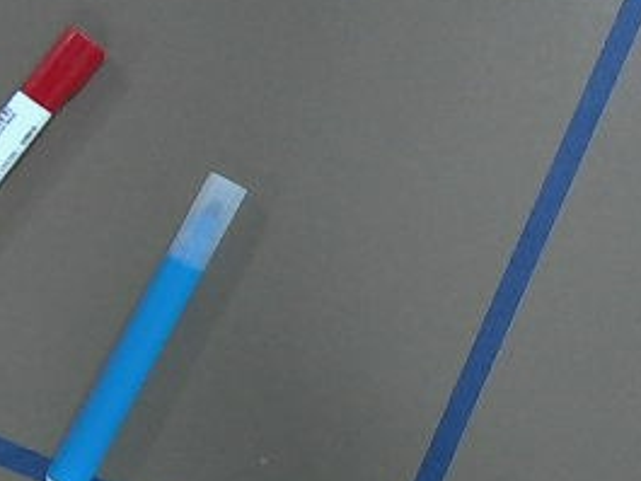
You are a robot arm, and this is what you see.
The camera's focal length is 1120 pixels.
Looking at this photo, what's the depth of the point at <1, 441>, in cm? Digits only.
43.3
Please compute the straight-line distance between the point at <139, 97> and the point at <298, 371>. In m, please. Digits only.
0.121
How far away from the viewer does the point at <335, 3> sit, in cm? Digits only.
43.2
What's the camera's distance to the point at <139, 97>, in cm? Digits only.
43.4
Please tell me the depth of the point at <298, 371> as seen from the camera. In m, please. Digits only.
0.430
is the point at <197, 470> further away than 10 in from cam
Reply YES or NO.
YES
